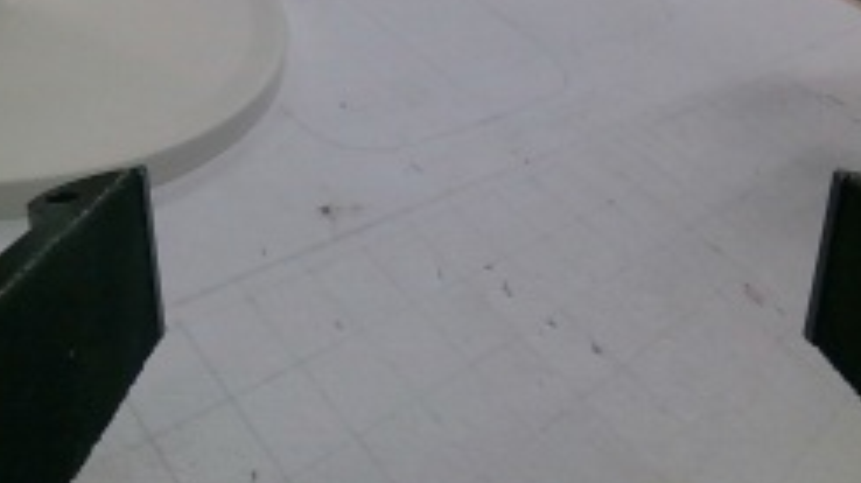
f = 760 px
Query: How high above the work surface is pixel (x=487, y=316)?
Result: 0.0 centimetres
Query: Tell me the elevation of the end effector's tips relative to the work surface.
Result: 8.5 centimetres
